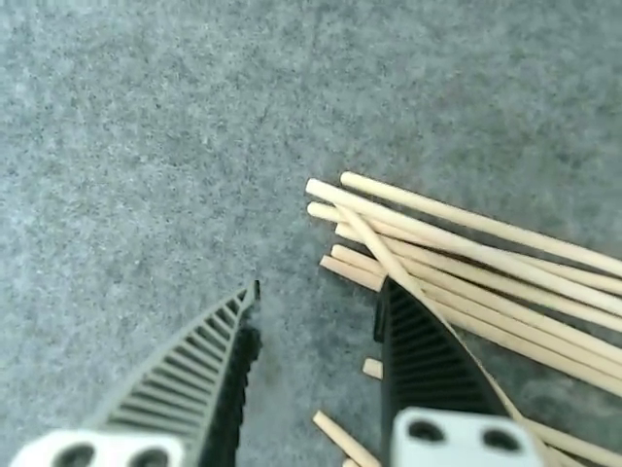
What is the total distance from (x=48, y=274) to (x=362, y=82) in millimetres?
133

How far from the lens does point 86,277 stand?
0.522 feet

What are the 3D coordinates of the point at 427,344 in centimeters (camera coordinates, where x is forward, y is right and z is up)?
(10.1, 2.8, -2.6)

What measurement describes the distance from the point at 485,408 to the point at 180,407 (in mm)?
57

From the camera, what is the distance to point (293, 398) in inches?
6.19

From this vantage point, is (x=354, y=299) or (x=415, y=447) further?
(x=354, y=299)

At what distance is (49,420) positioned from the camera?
0.16 metres

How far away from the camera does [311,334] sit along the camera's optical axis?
15.8 centimetres

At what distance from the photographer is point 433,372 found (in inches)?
3.63

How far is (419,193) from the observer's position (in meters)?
0.16

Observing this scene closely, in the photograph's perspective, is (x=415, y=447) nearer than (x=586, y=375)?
Yes

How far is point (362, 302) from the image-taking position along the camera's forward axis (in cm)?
15.8

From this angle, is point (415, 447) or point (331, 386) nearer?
point (415, 447)

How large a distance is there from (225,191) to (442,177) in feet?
0.26

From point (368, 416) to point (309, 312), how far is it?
4.2 cm

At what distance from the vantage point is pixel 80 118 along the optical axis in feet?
0.53

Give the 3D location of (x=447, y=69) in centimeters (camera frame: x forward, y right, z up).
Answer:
(16.2, 5.3, 5.9)

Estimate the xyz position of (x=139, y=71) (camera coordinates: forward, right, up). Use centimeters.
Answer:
(16.2, -6.0, 5.8)

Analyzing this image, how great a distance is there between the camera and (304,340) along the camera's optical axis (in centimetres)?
15.8

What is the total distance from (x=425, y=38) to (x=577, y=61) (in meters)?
0.06

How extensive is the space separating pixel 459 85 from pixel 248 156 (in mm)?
81
